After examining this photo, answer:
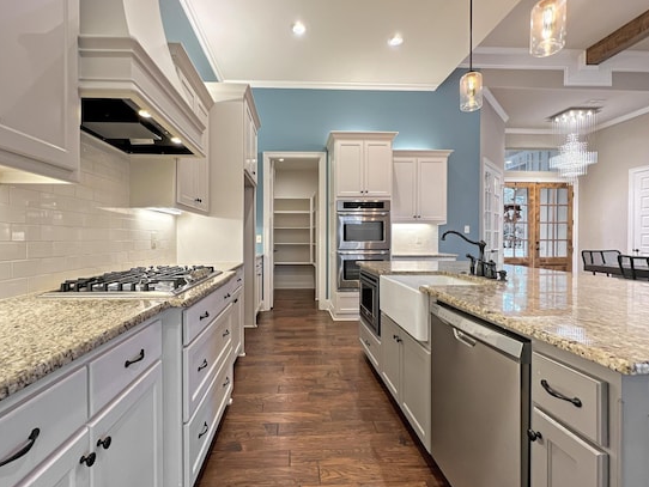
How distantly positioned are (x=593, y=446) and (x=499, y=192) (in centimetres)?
643

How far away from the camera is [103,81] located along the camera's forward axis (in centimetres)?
126

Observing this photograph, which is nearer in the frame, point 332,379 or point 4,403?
point 4,403

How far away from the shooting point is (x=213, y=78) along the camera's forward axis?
483 centimetres

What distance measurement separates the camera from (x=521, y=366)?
1.02 m

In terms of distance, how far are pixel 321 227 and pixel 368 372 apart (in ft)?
9.97

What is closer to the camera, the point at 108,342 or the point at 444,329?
the point at 108,342

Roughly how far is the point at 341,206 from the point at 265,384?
111 inches

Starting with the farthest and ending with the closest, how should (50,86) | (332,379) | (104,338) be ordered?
(332,379) → (50,86) → (104,338)

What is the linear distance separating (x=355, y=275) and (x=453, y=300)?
137 inches

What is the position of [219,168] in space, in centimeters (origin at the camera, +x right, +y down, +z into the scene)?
(-94, -67, 319)

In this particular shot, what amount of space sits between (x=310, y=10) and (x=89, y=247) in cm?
321

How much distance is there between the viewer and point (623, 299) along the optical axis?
142 cm

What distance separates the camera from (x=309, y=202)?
7.62 meters

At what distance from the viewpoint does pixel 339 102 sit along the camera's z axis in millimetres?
5493

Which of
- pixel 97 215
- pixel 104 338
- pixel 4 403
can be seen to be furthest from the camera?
pixel 97 215

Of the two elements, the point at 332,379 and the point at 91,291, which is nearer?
the point at 91,291

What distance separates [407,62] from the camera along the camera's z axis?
4761 millimetres

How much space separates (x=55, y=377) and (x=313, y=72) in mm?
5130

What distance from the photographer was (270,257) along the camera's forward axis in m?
5.35

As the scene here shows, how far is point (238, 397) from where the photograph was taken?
2.51 meters

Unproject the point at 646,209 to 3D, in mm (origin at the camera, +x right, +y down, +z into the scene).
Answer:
(5801, -601, 6488)

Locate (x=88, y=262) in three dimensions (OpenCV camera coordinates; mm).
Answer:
(-1227, 101, 1841)
